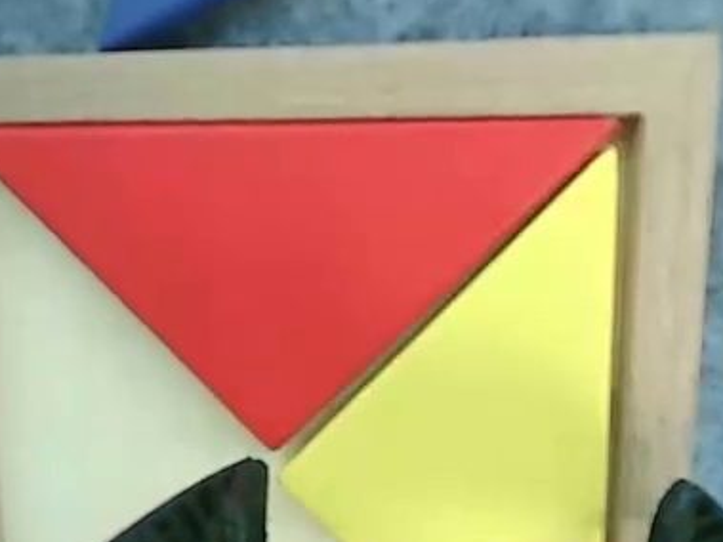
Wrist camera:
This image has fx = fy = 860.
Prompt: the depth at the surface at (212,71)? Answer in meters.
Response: 0.125

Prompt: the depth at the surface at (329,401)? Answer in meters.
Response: 0.127

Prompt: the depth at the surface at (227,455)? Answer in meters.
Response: 0.139

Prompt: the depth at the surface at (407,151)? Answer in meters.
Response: 0.122

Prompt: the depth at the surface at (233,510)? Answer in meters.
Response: 0.107

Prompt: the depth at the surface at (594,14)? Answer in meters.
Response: 0.125

